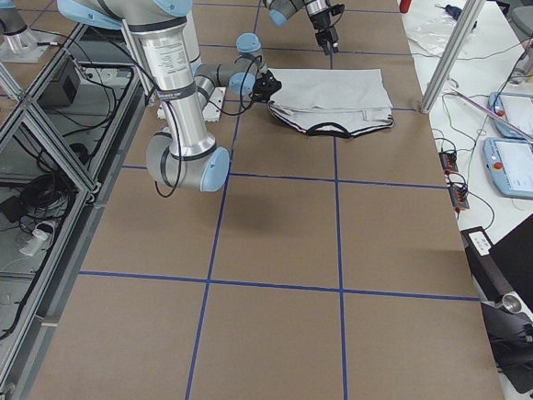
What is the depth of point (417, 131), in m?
1.384
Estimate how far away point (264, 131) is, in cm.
137.7
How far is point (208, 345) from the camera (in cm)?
92.1
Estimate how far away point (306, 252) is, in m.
1.079
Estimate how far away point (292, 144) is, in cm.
133.5
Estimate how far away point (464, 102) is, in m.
1.630
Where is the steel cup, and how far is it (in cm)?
(512, 302), 105.5 cm
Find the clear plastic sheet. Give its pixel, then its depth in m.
(434, 32), 1.972 m
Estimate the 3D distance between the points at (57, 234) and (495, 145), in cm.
222.1
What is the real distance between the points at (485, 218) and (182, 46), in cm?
119.4
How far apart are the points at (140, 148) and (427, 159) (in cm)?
110.9
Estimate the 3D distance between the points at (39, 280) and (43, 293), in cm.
7.1
